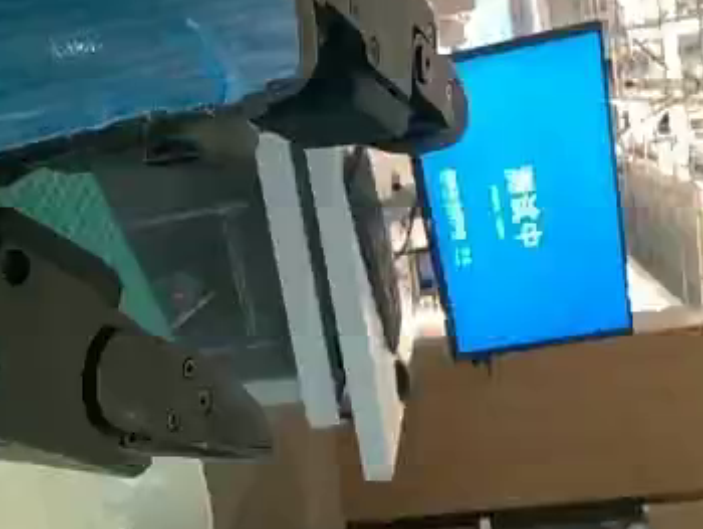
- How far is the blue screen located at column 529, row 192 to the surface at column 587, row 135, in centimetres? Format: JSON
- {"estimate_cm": 13.2}
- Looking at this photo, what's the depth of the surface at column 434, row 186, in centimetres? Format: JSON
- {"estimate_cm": 138.4}
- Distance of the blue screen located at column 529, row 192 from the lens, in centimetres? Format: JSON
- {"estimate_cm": 137.1}
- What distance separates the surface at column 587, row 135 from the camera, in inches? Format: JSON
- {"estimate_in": 52.2}
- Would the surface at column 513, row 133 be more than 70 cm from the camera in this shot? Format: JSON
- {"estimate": true}
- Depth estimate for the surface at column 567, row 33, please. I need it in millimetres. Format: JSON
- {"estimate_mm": 1274}
